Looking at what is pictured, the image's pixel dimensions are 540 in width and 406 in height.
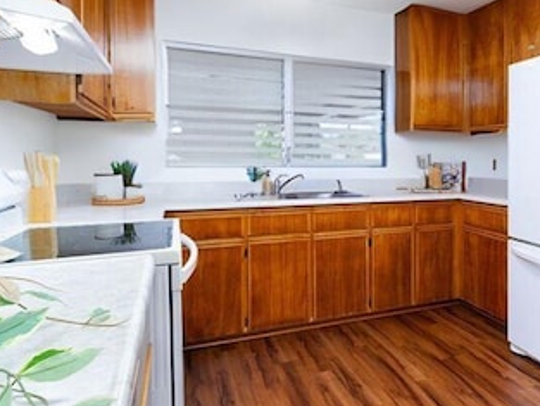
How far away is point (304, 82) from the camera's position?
3379 millimetres

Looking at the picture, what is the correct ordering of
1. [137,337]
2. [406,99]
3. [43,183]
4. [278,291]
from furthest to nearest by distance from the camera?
[406,99] → [278,291] → [43,183] → [137,337]

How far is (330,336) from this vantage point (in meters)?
2.76

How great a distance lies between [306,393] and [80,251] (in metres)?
1.30

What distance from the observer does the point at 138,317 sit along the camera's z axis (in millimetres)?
782

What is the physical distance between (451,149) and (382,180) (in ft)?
2.37

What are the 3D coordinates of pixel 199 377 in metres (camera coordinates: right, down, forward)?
(-0.32, 0.87, 2.36)

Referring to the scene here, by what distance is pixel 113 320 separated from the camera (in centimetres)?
76

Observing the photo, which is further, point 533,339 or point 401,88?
point 401,88

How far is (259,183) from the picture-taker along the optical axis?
127 inches

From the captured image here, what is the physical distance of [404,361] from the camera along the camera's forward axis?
232 cm

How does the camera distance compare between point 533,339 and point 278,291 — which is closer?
point 533,339

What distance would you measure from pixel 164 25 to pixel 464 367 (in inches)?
110

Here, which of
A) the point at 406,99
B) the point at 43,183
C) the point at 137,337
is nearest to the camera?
the point at 137,337

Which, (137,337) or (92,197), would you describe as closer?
(137,337)

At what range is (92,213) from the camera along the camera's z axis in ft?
7.63

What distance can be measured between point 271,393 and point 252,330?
0.65m

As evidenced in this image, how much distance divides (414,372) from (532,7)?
244 centimetres

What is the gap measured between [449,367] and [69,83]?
2218 mm

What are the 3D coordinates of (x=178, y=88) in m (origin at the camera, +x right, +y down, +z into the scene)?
(-0.60, -0.80, 3.17)

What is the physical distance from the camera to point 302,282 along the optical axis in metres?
2.84

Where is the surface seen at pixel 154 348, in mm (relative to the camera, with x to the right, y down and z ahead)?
(-306, 404, 1344)

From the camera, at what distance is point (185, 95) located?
10.5ft
